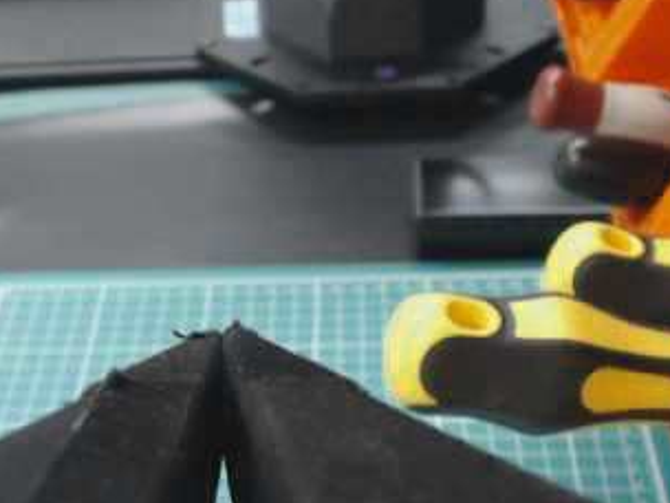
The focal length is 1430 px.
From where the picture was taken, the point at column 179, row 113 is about 28.7 inches away.
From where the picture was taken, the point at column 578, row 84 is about 15.7 inches away.
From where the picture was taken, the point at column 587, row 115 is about 15.6 inches away.
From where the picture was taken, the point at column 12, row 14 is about 32.7 inches away.
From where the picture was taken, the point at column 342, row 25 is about 28.3 inches away.
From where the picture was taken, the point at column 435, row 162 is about 26.3 inches away.
